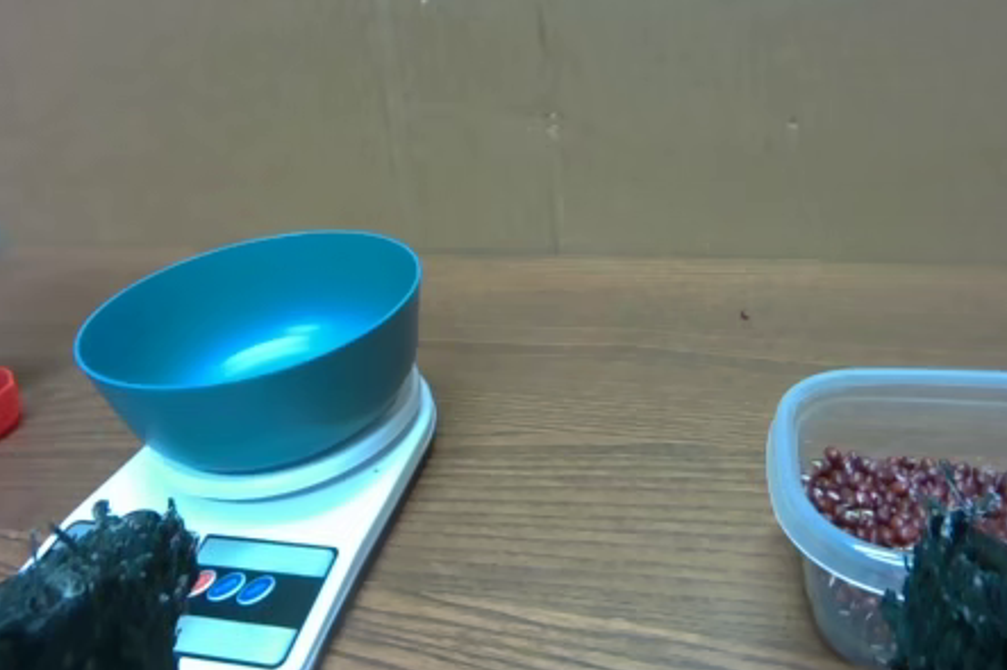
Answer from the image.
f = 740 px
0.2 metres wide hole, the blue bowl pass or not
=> Yes
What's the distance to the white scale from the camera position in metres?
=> 0.337 metres
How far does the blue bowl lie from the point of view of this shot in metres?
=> 0.435 metres
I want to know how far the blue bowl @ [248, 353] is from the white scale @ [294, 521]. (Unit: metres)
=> 0.134 metres
